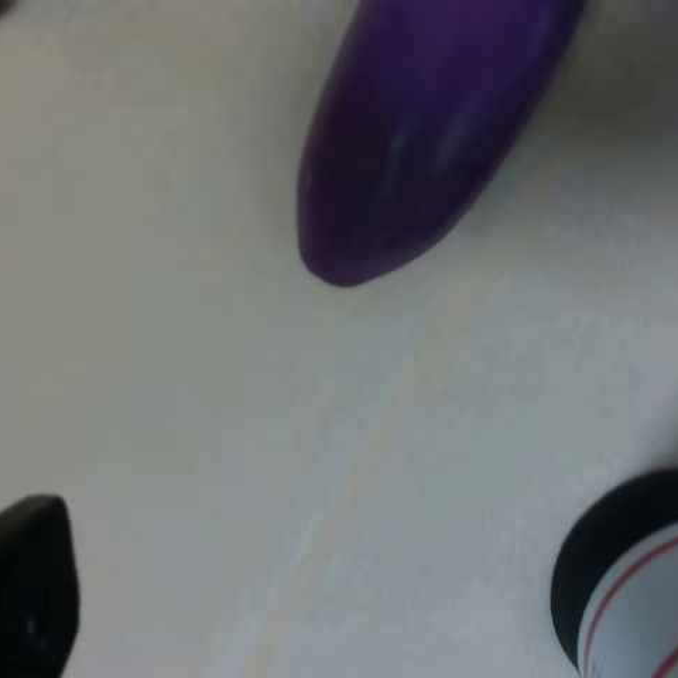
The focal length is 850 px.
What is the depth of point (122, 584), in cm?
26.1
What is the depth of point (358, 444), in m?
0.258
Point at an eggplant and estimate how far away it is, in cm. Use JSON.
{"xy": [423, 127], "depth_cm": 21.6}
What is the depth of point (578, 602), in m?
0.260
